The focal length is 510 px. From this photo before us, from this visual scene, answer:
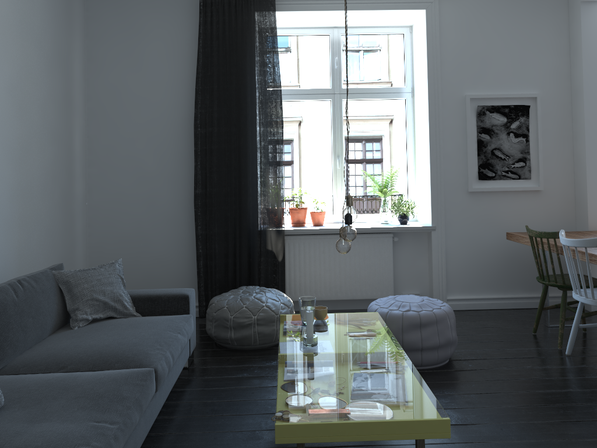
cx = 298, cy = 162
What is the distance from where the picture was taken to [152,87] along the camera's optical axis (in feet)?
15.3

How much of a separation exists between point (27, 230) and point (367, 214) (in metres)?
3.03

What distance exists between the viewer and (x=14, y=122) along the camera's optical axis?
3.42m

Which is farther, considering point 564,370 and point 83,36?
point 83,36

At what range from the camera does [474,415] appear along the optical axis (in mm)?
2632

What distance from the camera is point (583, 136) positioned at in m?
4.58

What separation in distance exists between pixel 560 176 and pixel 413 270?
5.27 feet

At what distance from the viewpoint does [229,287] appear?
449cm

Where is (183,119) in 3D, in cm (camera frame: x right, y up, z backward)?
(-105, 40, -467)

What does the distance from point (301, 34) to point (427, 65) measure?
4.30 feet

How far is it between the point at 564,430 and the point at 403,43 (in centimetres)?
374

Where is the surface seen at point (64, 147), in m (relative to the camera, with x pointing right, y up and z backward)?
(-1.91, 0.12, -4.19)

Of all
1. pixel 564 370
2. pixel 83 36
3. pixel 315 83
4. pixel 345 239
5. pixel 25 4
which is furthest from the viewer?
pixel 315 83

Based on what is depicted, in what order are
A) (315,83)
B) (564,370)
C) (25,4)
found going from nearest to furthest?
(564,370), (25,4), (315,83)

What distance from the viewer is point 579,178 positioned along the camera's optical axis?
4.66 meters

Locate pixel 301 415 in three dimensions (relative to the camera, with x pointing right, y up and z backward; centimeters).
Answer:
(5, -470, -956)

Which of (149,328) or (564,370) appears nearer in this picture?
(149,328)

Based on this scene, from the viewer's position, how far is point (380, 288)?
15.4 feet

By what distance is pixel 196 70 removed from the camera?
15.4 feet

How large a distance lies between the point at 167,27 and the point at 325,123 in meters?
1.77

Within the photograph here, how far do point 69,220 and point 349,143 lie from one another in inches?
105

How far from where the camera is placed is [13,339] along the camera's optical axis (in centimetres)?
253

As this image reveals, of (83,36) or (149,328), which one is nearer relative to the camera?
(149,328)
